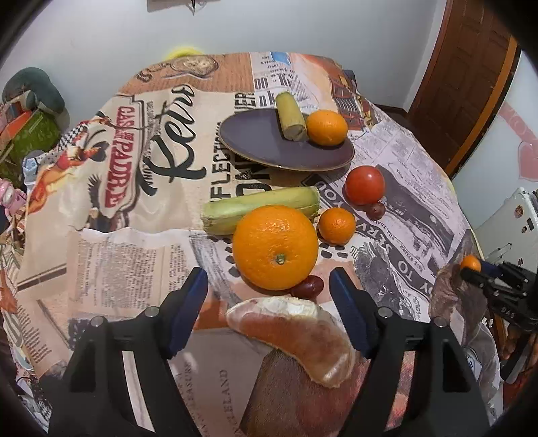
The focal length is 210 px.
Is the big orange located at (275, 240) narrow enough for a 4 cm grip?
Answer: nope
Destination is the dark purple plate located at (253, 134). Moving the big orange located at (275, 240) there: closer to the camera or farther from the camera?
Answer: farther
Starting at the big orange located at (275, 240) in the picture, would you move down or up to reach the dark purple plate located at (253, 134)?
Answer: up
